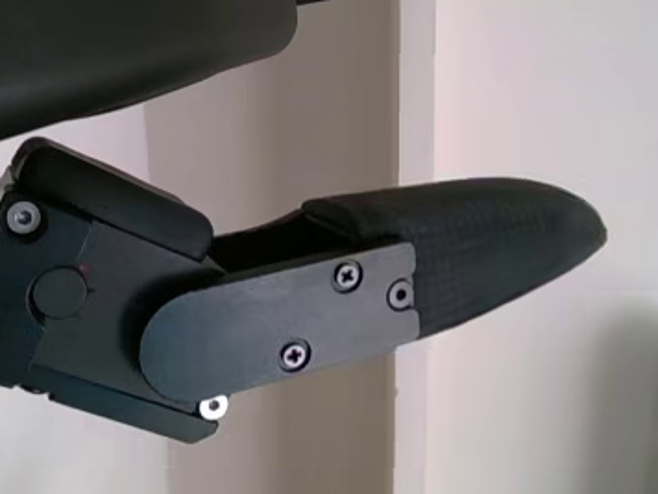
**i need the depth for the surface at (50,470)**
Approximately 39.3 cm

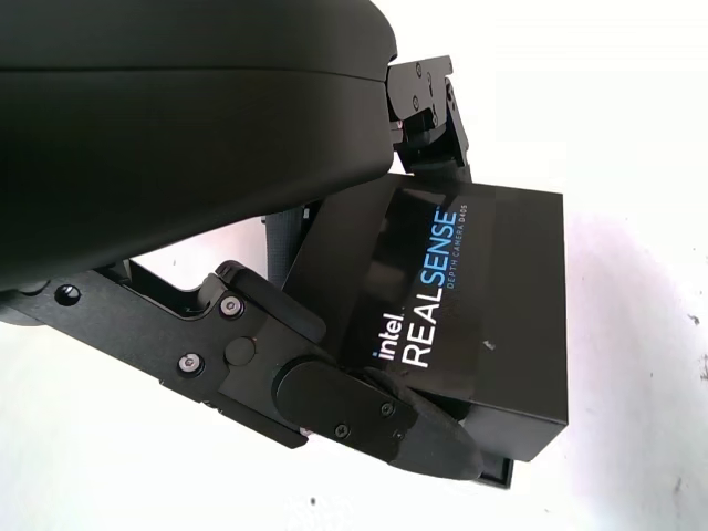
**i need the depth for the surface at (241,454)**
Approximately 17.8 cm

